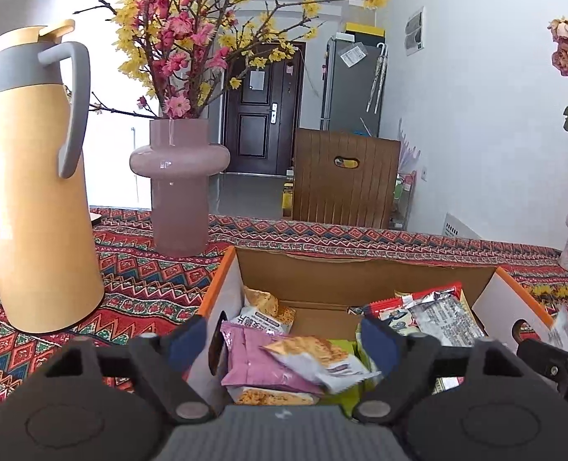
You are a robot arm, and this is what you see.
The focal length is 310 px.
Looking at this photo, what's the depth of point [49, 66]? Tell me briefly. The depth of point [49, 66] is 198 mm.
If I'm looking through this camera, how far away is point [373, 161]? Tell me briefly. Looking through the camera, point [373, 161] is about 1098 mm away.
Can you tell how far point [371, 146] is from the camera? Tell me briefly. The camera sees point [371, 146] at a depth of 1091 mm.
